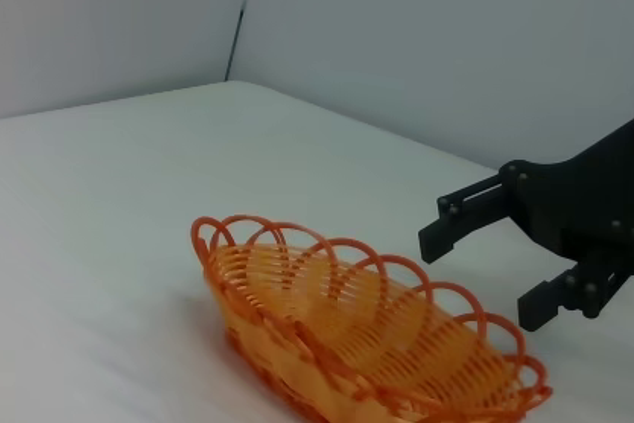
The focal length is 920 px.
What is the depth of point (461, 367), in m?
0.409
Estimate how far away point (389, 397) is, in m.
0.348
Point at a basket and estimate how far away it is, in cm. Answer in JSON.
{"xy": [347, 372], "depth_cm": 35.4}
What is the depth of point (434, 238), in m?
0.511
